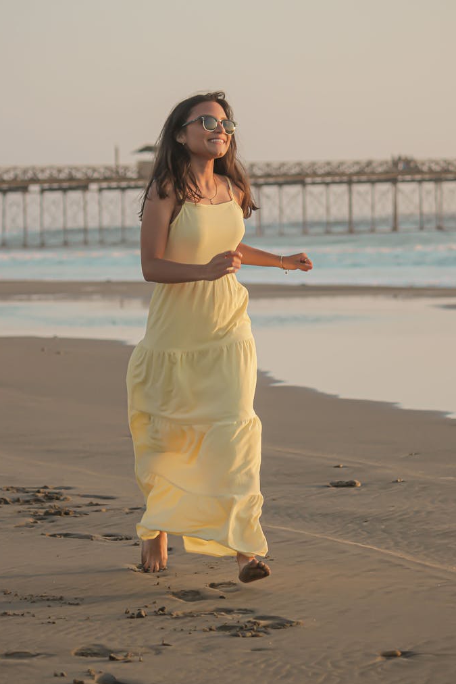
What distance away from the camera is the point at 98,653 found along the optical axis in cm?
590

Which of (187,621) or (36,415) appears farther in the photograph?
(36,415)

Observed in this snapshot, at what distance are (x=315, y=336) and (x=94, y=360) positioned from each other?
4.64 meters

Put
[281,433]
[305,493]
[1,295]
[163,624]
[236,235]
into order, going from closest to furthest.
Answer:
[163,624] < [236,235] < [305,493] < [281,433] < [1,295]

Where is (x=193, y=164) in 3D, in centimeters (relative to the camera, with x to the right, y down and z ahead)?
(-12, -63, 766)

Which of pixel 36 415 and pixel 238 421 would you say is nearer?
pixel 238 421

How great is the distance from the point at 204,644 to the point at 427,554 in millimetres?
1921

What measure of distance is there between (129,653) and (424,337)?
60.1 ft

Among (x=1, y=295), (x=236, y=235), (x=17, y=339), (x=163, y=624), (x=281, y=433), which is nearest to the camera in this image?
(x=163, y=624)

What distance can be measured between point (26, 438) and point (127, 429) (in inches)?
36.3

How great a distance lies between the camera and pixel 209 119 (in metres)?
7.55

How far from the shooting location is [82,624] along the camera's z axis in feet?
21.0

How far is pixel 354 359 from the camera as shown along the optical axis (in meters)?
20.3

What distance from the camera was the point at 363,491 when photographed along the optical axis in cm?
978

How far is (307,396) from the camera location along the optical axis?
16000mm

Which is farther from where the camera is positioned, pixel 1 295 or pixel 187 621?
pixel 1 295

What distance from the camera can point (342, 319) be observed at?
2964 centimetres

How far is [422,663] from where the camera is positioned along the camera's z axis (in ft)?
18.7

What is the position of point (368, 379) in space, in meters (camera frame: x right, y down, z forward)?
(1.16, 0.31, 17.70)

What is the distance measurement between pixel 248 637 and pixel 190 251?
1.80 meters

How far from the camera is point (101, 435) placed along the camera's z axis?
42.4ft

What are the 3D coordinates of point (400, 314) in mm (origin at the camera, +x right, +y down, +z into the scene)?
(2478, -398, 30948)

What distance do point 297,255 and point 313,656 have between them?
8.26ft
